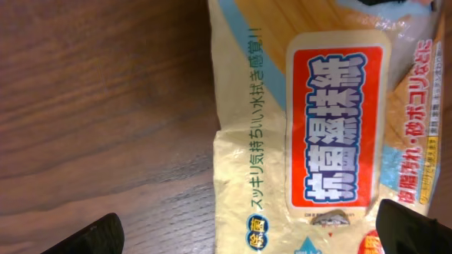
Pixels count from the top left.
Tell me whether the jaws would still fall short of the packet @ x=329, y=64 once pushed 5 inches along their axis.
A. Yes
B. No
B
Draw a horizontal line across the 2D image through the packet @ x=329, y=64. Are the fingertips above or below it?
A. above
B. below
B
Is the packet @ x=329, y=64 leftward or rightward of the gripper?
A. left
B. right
B
